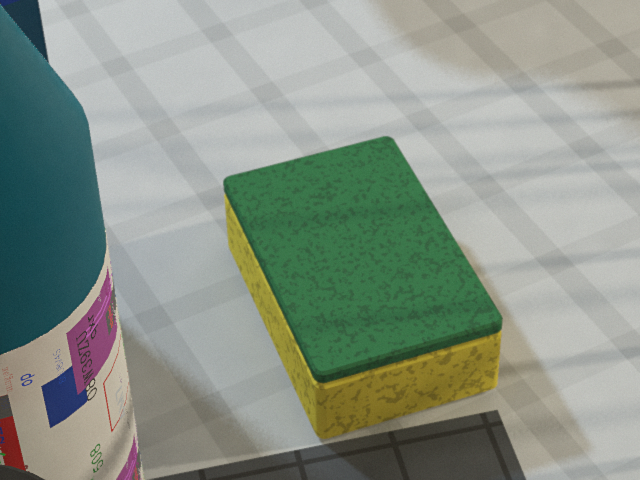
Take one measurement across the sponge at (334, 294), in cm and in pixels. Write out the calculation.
Actual size ≈ 7.5 cm
Edges: (265, 326), (454, 239)
Size in the image = sqrt((454 - 265)^2 + (326 - 239)^2) = 208 px
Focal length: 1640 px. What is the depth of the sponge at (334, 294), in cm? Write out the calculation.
Depth = focal length * actual size / size in the image = 1640 * 7.5 / 208 = 59.1 cm
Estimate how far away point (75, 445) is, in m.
0.434
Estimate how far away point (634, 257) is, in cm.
62.9
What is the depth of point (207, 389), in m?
0.586
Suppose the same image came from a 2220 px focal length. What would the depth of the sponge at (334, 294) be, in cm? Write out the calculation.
Depth = focal length * actual size / size in the image = 2220 * 7.5 / 208 = 80.0 cm
